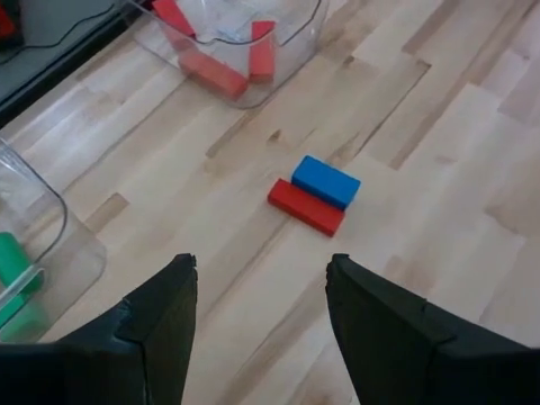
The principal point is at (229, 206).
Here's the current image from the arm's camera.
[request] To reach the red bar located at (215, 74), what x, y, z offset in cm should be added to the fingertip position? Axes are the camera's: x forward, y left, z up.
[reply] (32.0, 2.6, 17.4)
